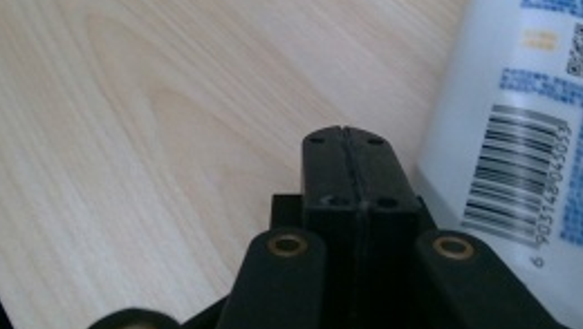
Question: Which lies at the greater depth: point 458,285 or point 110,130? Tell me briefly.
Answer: The farther one is point 110,130.

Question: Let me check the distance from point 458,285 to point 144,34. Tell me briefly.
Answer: Roughly 135 millimetres in a straight line.

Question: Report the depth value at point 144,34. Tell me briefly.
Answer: The depth is 161 millimetres.

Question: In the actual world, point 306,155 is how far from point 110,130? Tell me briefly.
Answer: About 84 millimetres, straight-line.

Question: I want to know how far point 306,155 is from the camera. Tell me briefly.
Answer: About 92 millimetres.

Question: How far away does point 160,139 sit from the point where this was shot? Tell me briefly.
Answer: 147 millimetres, roughly.

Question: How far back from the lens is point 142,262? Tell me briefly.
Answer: Somewhere near 136 millimetres.

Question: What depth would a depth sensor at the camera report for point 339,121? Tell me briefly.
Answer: 139 millimetres.

